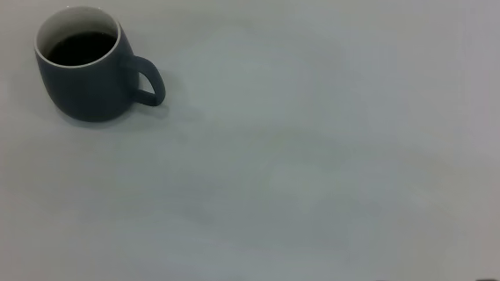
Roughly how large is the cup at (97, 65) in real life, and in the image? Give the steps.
True size ≈ 11.5 cm
Edges: (80, 7), (114, 118)
Size in the image = √((114 − 80)² + (118 − 7)²) = 116 px
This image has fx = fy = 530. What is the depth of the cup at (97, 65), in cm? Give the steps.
Depth = focal length × true size / size in the image = 530 × 11.5 / 116 = 52.5 cm
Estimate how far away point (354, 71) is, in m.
0.611
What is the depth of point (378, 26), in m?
0.647
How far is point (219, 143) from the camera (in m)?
0.558
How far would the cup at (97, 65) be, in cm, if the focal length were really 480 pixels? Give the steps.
Depth = focal length × true size / size in the image = 480 × 11.5 / 116 = 47.6 cm
